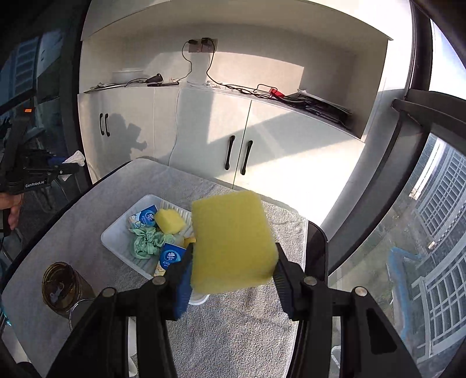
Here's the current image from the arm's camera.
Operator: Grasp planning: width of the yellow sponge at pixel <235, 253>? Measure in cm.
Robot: approximately 4.9 centimetres
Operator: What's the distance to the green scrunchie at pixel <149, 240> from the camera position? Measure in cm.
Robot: approximately 34.3 centimetres
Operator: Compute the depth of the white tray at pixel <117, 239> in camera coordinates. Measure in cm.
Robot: approximately 35.8 centimetres
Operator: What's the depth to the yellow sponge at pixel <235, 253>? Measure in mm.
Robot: approximately 100 millimetres
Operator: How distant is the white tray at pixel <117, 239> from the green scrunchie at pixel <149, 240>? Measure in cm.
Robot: approximately 10.4 centimetres
